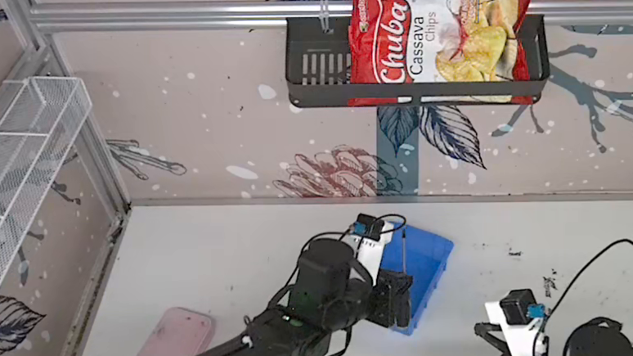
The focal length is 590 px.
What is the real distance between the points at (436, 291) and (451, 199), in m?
0.270
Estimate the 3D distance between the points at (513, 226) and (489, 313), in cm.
59.0
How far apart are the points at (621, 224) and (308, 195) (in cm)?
64.8
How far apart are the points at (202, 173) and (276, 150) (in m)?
0.169
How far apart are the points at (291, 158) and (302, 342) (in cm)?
62.2
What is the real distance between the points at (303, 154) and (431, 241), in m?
0.323
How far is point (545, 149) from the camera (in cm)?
119.8
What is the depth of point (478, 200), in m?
1.262
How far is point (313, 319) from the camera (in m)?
0.716
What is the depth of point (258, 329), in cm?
65.7
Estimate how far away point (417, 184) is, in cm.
125.9
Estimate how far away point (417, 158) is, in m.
1.210
